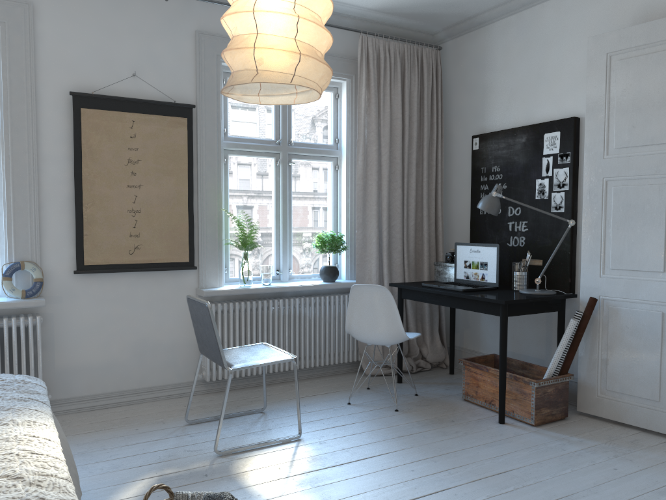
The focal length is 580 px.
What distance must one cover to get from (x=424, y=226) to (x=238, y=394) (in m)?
1.97

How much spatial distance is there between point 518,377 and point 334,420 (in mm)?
1152

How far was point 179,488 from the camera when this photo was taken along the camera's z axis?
263cm

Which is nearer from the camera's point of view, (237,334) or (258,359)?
(258,359)

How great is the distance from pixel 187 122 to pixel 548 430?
9.95 ft

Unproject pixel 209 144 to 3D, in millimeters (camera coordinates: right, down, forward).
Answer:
(-871, -818, 4055)

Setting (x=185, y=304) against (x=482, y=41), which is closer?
(x=185, y=304)

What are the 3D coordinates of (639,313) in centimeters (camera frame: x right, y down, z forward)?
(178, 31, 336)

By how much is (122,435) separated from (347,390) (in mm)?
1583

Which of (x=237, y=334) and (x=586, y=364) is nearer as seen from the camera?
(x=586, y=364)

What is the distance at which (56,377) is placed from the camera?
3664mm

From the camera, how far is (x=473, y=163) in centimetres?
458

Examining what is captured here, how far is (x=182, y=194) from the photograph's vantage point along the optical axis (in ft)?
13.0

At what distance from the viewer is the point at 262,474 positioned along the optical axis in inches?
109

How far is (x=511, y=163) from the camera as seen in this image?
4237 millimetres

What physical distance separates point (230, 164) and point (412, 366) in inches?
84.0

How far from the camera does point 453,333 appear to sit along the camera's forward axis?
4.62m

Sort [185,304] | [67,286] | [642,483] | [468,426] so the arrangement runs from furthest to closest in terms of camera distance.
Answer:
[185,304], [67,286], [468,426], [642,483]

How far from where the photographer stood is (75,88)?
3.62m

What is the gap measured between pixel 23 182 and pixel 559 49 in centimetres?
357

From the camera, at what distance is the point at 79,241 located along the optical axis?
3.66 meters

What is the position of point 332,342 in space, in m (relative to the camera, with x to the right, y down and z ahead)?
(-0.01, 0.64, 4.50)

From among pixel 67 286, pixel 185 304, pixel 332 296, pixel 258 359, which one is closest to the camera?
pixel 258 359
